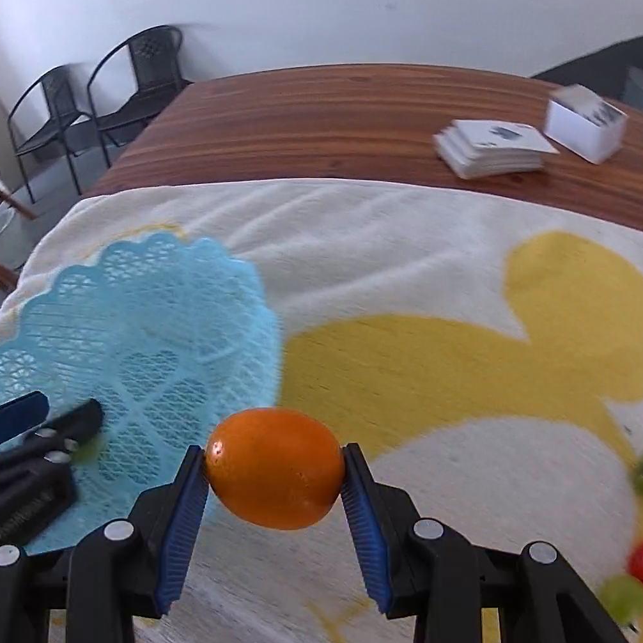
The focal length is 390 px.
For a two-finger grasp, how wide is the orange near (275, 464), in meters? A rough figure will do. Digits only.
0.04
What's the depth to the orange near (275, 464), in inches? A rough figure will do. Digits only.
4
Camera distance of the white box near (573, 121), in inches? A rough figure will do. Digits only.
11
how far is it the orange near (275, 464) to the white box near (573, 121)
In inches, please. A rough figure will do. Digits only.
18
